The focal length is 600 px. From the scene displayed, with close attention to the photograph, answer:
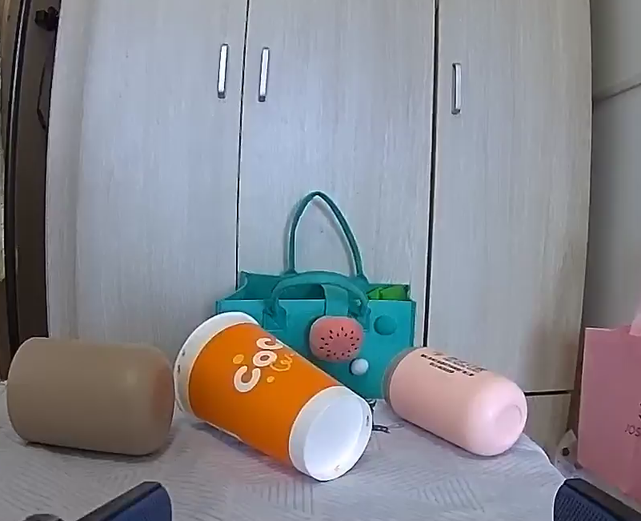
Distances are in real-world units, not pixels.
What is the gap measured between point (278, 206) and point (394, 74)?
323 millimetres

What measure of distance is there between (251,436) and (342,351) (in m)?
0.488

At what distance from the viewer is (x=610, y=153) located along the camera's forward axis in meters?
1.108

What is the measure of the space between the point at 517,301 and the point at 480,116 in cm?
36.9

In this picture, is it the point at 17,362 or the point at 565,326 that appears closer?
the point at 17,362

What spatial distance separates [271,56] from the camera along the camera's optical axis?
102.7cm

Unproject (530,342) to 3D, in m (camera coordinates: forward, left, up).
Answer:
(1.143, -0.424, -0.159)

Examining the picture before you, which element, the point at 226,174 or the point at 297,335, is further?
the point at 226,174

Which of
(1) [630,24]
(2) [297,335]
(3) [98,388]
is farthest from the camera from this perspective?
(1) [630,24]

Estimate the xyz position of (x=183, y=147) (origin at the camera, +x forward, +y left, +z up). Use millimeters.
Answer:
(1018, 239, 201)

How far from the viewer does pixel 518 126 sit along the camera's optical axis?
1103mm

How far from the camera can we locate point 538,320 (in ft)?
3.744

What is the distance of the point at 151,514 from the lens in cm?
11.2

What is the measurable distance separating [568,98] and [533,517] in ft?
3.328

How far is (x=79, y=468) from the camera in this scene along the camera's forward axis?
13.62 inches

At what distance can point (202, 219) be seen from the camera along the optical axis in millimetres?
1032

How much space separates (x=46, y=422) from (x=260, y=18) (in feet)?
2.817

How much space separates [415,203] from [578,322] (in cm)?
43.5

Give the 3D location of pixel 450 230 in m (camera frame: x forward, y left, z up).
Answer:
(1.097, -0.240, 0.058)

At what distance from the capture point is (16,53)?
743mm

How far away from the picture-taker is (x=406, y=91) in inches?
41.95

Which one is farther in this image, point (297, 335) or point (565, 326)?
point (565, 326)

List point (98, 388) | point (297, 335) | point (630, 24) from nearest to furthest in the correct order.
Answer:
point (98, 388) → point (297, 335) → point (630, 24)
